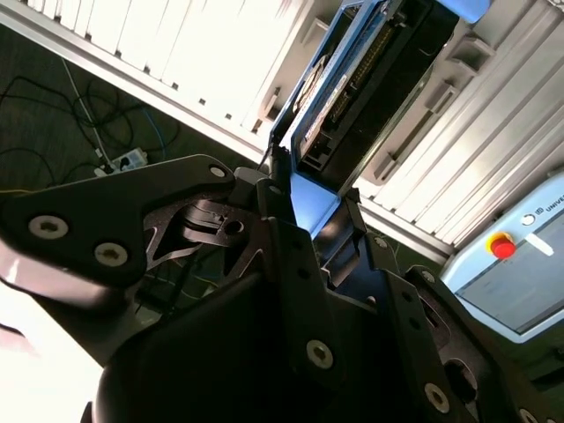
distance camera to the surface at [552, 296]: 55cm
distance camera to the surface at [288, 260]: 8cm
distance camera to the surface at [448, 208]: 52cm
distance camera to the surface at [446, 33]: 12cm
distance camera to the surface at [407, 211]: 53cm
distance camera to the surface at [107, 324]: 7cm
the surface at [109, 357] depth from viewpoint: 6cm
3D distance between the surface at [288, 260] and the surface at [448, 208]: 50cm
